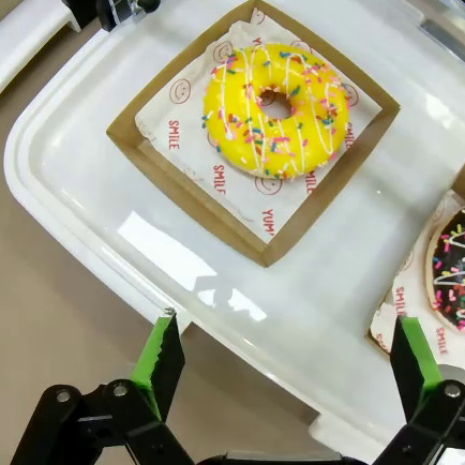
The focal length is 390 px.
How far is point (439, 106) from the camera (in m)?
0.282
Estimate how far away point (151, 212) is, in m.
0.241
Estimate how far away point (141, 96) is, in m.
0.228
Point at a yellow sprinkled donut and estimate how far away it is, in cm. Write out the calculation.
Pixel: (270, 148)
Endpoints: (207, 94), (345, 129)
Size in the image = √((345 - 207)² + (129 - 94)²) = 142 px
True size ≈ 8.9 cm
Distance from the camera = focal length × true size / size in the image = 390 × 8.9 / 142 = 24.4 cm
